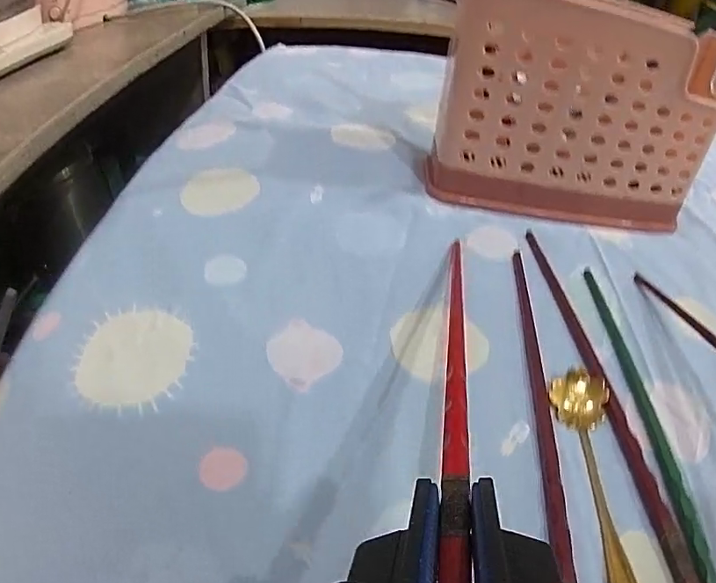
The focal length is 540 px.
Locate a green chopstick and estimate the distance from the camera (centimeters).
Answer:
[651, 423], 21.3 centimeters

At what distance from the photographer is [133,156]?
0.722 metres

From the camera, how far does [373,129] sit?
1.338ft

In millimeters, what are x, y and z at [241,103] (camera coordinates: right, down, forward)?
(-105, -163, 445)

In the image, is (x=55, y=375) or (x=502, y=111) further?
(x=502, y=111)

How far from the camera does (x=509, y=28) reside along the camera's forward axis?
10.33 inches

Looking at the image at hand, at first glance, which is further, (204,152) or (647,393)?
(204,152)

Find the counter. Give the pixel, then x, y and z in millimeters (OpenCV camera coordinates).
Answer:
[119, 58], at (-241, -230, 461)

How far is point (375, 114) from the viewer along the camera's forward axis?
1.419 ft

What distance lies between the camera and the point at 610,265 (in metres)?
0.301

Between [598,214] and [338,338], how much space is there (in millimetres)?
202

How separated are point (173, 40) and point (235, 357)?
42.8cm

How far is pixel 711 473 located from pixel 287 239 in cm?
25.0

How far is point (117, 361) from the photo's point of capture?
237mm

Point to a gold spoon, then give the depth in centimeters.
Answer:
(593, 477), 19.7 centimeters

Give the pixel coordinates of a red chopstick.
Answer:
[453, 380]

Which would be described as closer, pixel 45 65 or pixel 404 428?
pixel 404 428

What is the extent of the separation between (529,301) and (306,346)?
11.9cm

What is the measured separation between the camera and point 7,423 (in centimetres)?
21.0

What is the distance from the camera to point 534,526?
0.595 feet

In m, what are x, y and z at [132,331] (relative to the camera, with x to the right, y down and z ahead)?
(-0.113, 0.017, 0.251)
